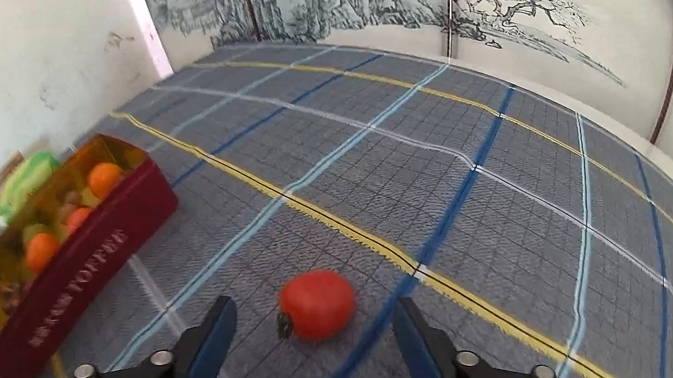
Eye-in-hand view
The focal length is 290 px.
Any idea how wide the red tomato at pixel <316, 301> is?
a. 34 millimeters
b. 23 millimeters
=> a.
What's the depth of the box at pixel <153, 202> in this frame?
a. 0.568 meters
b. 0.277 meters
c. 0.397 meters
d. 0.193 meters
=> d.
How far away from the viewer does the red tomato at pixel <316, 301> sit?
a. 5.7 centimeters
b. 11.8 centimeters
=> b.
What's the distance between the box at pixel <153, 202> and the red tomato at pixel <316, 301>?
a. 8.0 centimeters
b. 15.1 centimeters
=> b.
